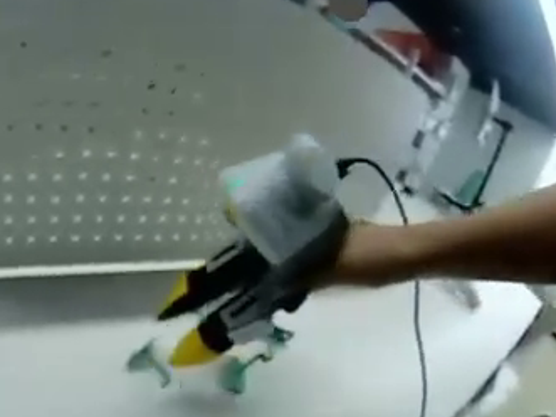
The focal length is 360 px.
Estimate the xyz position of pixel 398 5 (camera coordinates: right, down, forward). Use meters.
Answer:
(1.563, -2.403, 3.565)

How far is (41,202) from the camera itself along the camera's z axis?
30.7 cm

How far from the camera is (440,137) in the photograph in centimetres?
449.3

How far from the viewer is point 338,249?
0.257 metres

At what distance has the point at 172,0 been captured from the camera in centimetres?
29.5

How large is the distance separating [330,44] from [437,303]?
599 millimetres

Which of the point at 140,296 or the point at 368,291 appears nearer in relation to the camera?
the point at 140,296

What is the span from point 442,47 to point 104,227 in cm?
510.4

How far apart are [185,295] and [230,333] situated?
0.059 meters

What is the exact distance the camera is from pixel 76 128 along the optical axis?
299 mm

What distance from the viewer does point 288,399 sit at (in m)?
0.337

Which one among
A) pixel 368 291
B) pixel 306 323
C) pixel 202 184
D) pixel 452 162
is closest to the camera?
pixel 202 184

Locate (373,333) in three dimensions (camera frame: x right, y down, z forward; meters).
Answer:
(0.157, 0.184, 0.521)

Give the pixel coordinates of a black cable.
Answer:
(417, 325)

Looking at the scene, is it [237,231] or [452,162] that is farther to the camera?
[452,162]

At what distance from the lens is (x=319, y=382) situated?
14.94 inches

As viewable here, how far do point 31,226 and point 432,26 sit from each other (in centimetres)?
468.5

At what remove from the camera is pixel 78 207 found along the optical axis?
33.7 centimetres
